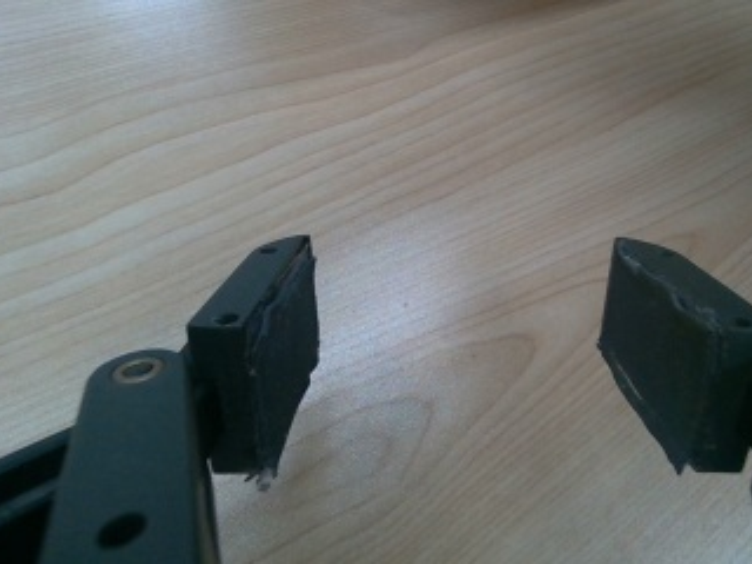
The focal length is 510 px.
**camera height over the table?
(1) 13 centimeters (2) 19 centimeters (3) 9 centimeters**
1

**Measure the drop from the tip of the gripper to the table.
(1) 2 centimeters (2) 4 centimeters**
2

